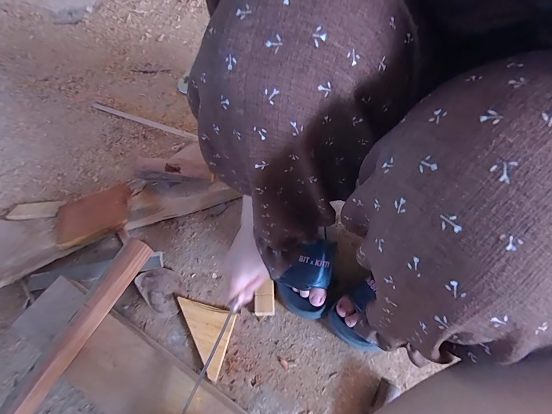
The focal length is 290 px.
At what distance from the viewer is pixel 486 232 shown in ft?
0.312

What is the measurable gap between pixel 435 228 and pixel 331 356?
455 millimetres

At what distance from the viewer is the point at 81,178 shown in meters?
0.710

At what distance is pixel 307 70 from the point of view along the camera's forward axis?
0.127m

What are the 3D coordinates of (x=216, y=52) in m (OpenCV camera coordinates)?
(-0.027, -0.071, 0.134)

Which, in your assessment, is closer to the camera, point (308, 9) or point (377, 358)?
point (308, 9)

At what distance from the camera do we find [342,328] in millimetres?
477

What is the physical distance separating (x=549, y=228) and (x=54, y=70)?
1.237 metres

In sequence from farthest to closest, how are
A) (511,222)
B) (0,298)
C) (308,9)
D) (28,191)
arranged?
(28,191) > (0,298) > (308,9) > (511,222)

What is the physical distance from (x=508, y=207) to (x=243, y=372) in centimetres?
49.7

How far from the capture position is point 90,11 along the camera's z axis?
3.721 feet

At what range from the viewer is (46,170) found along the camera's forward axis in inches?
28.45

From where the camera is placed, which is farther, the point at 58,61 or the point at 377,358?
the point at 58,61

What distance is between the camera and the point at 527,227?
9.0 centimetres

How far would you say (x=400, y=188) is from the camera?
11.3 centimetres

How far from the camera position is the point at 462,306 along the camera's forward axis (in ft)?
0.344

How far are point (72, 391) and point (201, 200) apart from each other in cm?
40.1

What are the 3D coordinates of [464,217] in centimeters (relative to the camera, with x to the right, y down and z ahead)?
(6.4, 0.4, 9.8)

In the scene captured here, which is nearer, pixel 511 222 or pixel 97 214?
pixel 511 222

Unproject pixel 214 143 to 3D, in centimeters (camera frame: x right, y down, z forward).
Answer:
(-3.9, -4.1, 18.5)

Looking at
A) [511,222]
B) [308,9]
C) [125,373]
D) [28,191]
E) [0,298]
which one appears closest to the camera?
[511,222]

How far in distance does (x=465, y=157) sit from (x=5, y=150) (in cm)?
102.7
